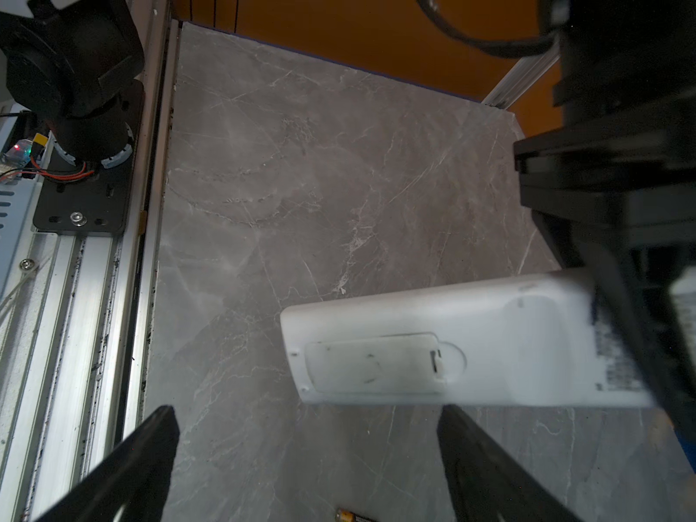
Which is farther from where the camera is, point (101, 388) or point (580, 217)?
point (101, 388)

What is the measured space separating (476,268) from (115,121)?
18.72 inches

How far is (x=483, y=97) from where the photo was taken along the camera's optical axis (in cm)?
77.0

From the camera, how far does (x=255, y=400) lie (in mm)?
263

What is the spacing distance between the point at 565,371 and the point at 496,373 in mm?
22

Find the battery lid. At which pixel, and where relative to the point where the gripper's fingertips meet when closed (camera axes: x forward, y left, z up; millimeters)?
(375, 361), offset (35, -24, 7)

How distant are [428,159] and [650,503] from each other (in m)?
0.513

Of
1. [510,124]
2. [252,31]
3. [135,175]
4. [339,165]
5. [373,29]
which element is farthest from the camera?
[510,124]

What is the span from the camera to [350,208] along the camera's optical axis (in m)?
0.400

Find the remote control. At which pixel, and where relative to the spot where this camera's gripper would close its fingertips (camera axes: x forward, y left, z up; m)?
(515,325), offset (0.023, -0.074, 0.026)

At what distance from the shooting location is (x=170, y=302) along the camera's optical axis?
26.0cm

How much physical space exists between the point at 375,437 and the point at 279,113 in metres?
0.403

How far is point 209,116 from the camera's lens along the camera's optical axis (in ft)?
1.181

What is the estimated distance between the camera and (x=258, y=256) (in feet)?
1.038

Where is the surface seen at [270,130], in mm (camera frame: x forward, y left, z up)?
(394, 110, 171)

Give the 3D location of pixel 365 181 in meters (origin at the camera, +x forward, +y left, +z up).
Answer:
(0.433, -0.023, 0.110)

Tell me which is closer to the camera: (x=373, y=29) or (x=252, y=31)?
(x=252, y=31)

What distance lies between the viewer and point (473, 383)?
0.412ft

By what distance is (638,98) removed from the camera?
0.085 metres

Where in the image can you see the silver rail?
(99, 316)
